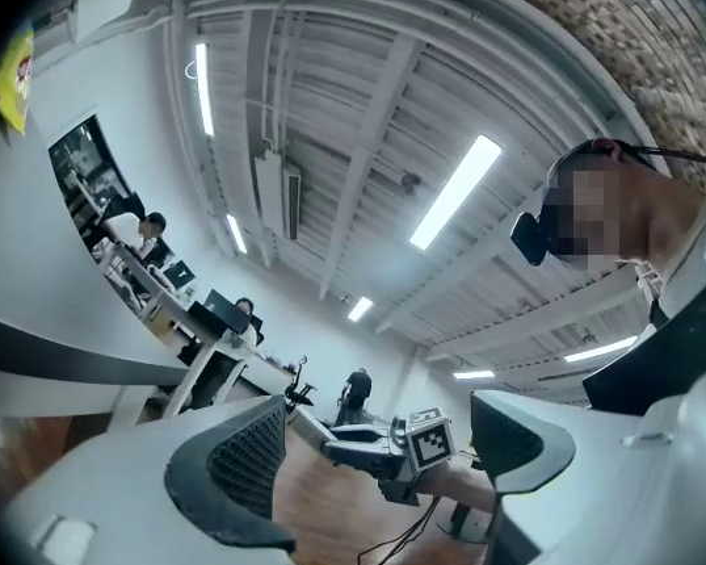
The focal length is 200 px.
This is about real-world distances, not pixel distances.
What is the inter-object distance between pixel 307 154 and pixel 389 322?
3571 mm

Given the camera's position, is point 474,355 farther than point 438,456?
Yes

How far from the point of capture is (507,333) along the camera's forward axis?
104.75 inches

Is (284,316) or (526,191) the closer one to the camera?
(526,191)

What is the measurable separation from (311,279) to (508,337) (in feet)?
14.477

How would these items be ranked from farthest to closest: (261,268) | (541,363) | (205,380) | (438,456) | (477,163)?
(261,268)
(541,363)
(205,380)
(477,163)
(438,456)

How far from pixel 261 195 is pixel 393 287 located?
108.17 inches

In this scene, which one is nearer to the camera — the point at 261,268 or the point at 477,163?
the point at 477,163

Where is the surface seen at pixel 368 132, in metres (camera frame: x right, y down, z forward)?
(0.109, -1.457, 1.682)

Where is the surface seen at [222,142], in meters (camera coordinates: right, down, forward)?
(-2.256, -2.354, 2.756)

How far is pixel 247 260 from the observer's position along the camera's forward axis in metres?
4.860

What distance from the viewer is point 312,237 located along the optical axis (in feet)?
12.057

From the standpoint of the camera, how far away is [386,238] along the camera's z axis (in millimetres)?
2876

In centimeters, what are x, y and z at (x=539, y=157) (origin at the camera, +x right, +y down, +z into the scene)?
(160.5, -116.1, 115.0)

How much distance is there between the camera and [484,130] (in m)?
1.287

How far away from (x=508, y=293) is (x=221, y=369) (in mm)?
3559

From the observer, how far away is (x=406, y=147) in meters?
1.787

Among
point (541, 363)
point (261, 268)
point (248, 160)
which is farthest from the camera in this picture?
point (261, 268)

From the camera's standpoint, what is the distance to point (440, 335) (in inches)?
165.75

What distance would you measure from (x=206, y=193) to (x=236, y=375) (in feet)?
12.056

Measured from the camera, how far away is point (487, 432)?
2.29 inches

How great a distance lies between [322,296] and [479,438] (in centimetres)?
470.9

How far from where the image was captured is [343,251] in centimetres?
361.0
